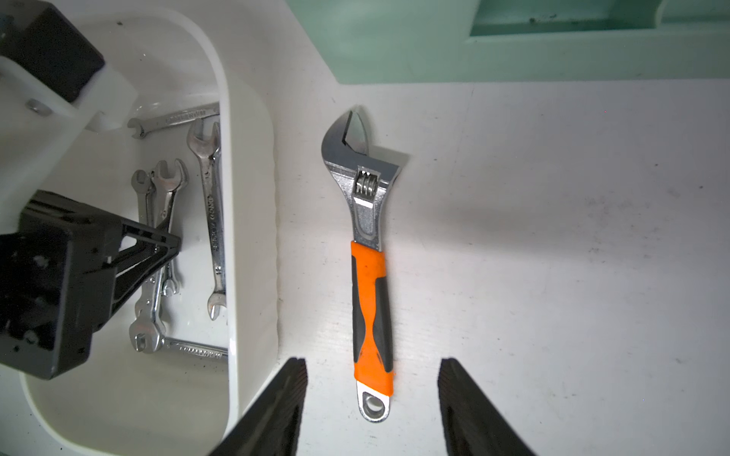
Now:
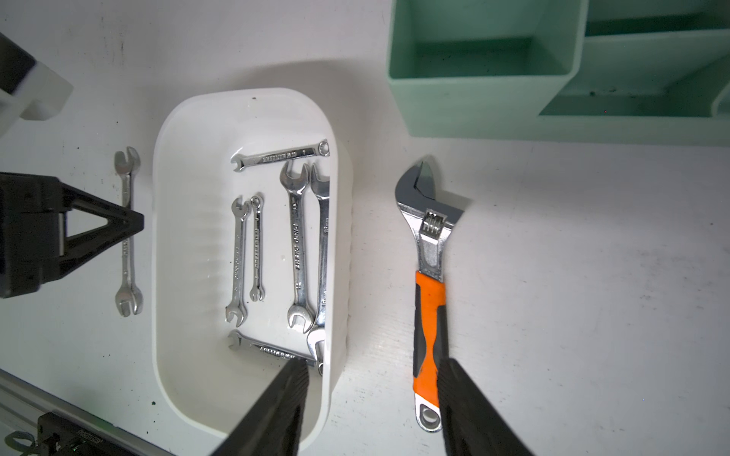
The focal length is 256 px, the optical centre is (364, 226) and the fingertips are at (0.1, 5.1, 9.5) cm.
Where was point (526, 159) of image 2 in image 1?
[465, 104]
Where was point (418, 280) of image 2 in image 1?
[353, 251]
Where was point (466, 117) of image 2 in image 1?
[394, 49]
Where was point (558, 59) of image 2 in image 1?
out of view
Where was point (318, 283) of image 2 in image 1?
[234, 263]
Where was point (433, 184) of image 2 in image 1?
[364, 138]
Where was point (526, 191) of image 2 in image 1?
[467, 141]
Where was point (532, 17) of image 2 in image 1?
out of view
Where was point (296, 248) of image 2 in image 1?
[212, 226]
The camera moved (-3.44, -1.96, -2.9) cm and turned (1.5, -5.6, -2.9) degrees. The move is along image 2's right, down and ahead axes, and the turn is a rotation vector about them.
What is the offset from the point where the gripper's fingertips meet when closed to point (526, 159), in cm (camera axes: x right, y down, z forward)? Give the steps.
Match in image 1: (465, 104)
Lens distortion: small
Without the rotation = (465, 104) rotated by (-1.5, 5.6, 2.9) degrees = (500, 113)
Parallax in y = 113 - 159 = -46 px
Pixels from centre = 113 - 226 = -113 px
Depth = (focal length · move down - pixels from centre · move ahead) / parallax = (256 · (-1.96) - (-113) · (-2.9)) / (-46) = (-501.76 - 327.7) / (-46) = -829.46 / (-46) = 18.0 cm
Right of the camera ≈ 11.4 cm
Down from the camera ≈ -4.4 cm
Offset = (right, down, depth) - fingertips = (11.4, -4.4, 18.0) - (0.1, 5.1, 9.5) = (11.3, -9.5, 8.5) cm
Between the fingers? no
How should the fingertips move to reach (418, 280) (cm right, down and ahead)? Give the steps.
Match in image 1: (353, 251)
Lens distortion: small
Without the rotation = (353, 251) rotated by (-1.5, 5.6, 2.9) degrees = (377, 258)
Parallax in x = 377 - 418 = -41 px
Pixels from centre = 377 - 364 = 13 px
Depth = (focal length · move right - pixels from centre · move ahead) / parallax = (256 · (-3.44) - 13 · (-2.9)) / (-41) = (-880.64 - (-37.7)) / (-41) = -842.94 / (-41) = 20.6 cm
Right of the camera ≈ 4.3 cm
Down from the camera ≈ 4.0 cm
Offset = (right, down, depth) - fingertips = (4.3, 4.0, 20.6) - (0.1, 5.1, 9.5) = (4.2, -1.1, 11.1) cm
Between the fingers? no
